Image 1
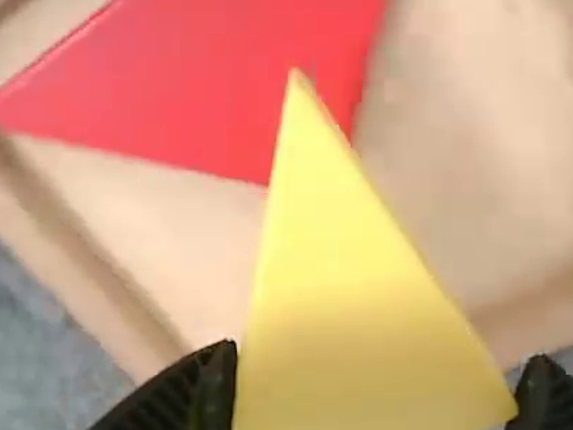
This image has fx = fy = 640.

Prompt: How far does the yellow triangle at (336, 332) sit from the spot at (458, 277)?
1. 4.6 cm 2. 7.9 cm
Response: 1

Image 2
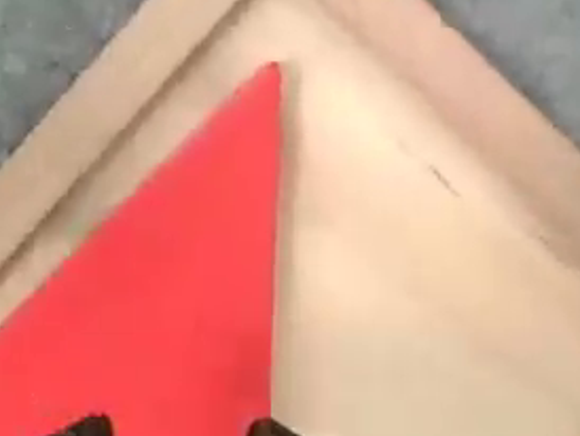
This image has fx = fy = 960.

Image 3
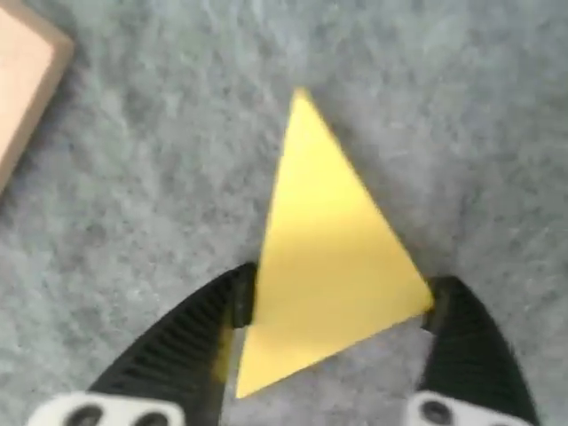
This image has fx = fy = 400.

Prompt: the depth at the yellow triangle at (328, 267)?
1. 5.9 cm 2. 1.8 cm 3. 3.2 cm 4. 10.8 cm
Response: 4

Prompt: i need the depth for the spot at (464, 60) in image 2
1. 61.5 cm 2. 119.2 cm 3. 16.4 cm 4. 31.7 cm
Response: 3

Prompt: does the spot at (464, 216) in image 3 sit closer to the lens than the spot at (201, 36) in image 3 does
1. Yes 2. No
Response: 2

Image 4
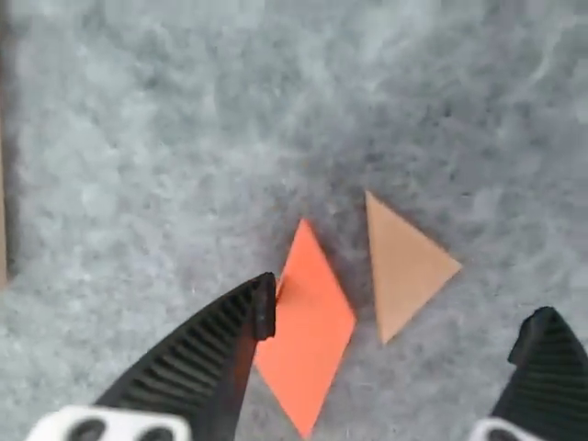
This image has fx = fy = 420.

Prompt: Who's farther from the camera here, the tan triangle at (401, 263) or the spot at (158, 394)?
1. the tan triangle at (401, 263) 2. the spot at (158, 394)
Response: 1

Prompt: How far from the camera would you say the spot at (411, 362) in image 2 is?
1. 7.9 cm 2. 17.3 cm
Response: 2

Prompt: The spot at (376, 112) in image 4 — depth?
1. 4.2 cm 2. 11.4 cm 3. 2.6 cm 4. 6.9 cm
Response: 2

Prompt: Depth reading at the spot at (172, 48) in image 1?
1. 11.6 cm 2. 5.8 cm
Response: 1

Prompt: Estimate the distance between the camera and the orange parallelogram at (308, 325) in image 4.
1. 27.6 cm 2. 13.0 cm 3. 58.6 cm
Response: 2

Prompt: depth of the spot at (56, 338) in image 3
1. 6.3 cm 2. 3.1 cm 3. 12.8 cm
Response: 3

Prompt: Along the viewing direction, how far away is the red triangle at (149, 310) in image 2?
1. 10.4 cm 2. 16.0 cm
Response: 2

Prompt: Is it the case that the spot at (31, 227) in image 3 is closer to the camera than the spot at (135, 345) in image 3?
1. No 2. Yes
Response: 1

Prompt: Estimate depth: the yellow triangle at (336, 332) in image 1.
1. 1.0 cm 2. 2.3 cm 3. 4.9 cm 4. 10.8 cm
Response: 4

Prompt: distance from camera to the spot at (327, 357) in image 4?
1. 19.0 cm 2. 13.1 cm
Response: 2

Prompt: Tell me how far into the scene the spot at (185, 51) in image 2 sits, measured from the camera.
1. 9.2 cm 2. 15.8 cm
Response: 2

